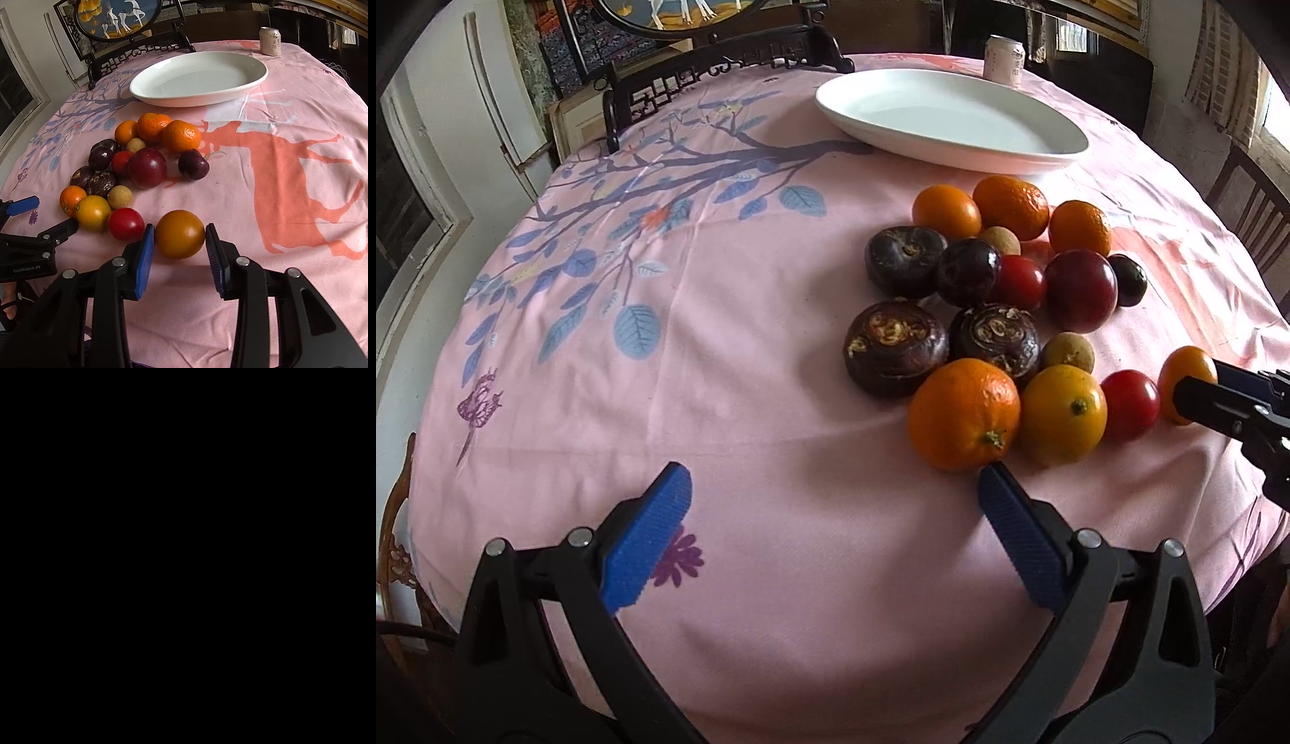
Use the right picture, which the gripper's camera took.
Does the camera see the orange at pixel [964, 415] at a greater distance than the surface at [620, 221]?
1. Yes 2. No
2.

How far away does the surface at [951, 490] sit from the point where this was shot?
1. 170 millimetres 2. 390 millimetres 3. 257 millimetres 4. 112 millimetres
4.

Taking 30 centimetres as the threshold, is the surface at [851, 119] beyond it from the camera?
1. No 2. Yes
1.

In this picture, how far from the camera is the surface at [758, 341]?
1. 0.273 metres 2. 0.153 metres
2.

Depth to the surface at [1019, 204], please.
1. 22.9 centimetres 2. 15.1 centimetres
2.

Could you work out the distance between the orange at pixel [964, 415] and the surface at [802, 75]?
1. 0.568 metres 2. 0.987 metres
1.

